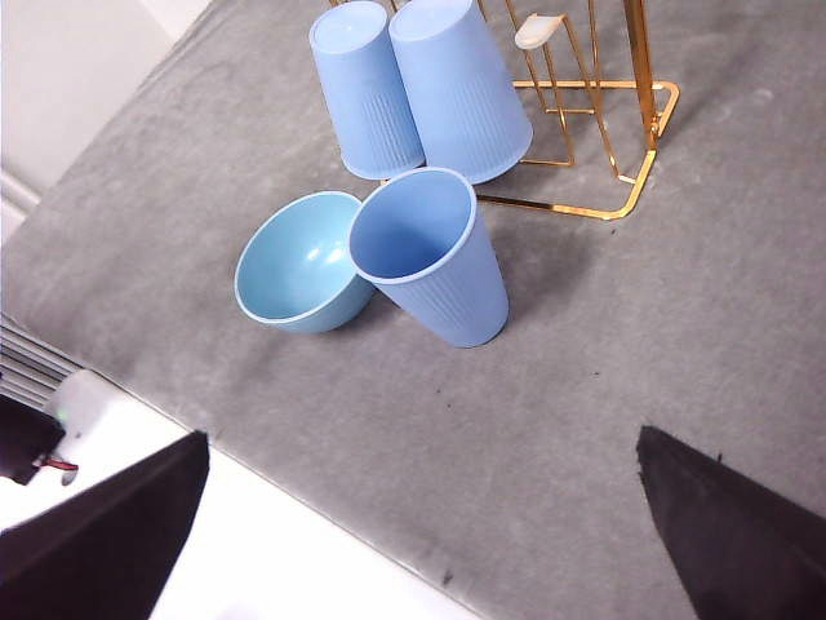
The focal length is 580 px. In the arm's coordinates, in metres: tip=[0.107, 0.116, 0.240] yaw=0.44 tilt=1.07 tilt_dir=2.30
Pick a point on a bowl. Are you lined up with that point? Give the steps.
Bowl: pixel (300, 283)
Where the gripper would land if lowered straight down: (633, 615)
Offset right in the image ≈ -0.214 m
Offset up in the image ≈ 0.253 m
Image right, in the arm's axes = (cos(yaw), sin(yaw)) = (cos(0.44), sin(0.44)) = (0.905, 0.426)
Image up, in the arm's axes = (-sin(yaw), cos(yaw)) = (-0.426, 0.905)
Move = offset right × image right + offset up × image up = -0.214 × (0.905, 0.426) + 0.253 × (-0.426, 0.905) = (-0.301, 0.138) m
Target = tip + move = (0.107, 0.116) + (-0.301, 0.138) = (-0.194, 0.254) m
Distance to move = √((-0.301)² + 0.138²) = 0.331 m
Lined up (within 0.02 m)? 0.331 ≥ 0.02, so no
